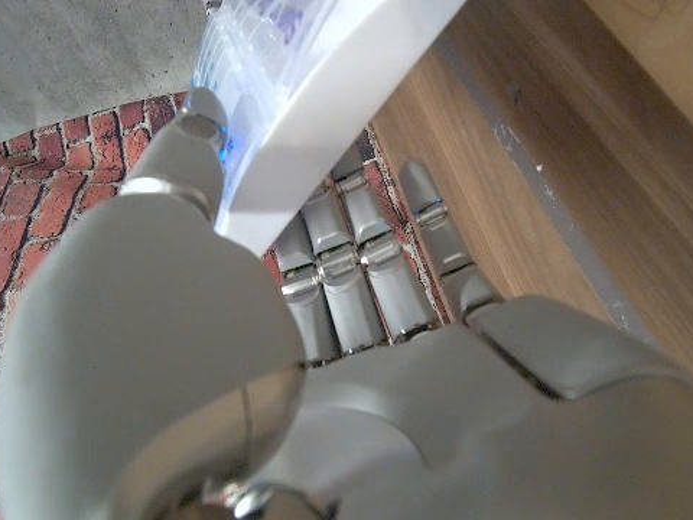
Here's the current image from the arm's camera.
1. Point (x=581, y=260): how much farther than point (x=605, y=62)? Measure in centimeters. Digits only.
4.5
2. Point (x=634, y=139): how much farther than point (x=393, y=330)? Measure in centimeters. Digits only.
11.3
3. Point (x=569, y=38): how much farther than point (x=683, y=45)? Measure in centimeters. Digits only.
11.6
4. Estimate how far from the lens point (x=85, y=166) is. Measure in centimeters. Digits only.
69.0
5. How far is point (x=581, y=260) from point (x=605, y=62)? Measure in centimeters. Digits only.
12.8
